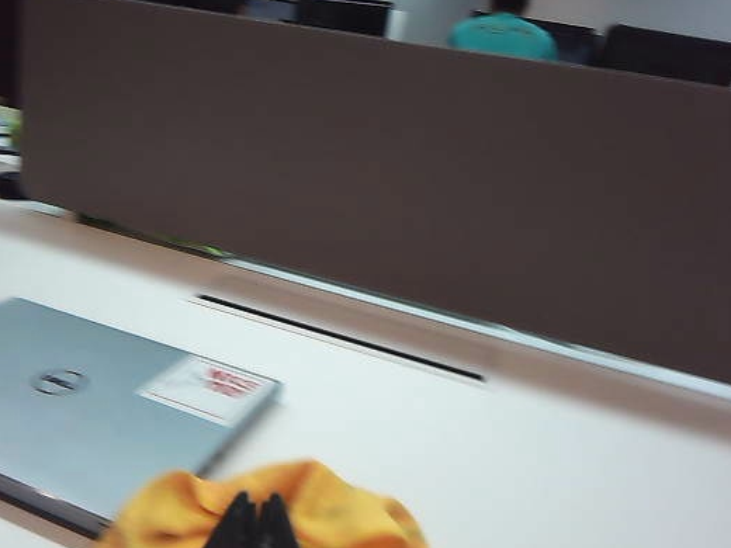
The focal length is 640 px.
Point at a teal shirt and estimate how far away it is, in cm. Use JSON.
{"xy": [495, 34], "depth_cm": 290.8}
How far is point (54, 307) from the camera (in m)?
0.731
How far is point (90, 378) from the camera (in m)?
0.564
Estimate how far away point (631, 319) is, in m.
0.755
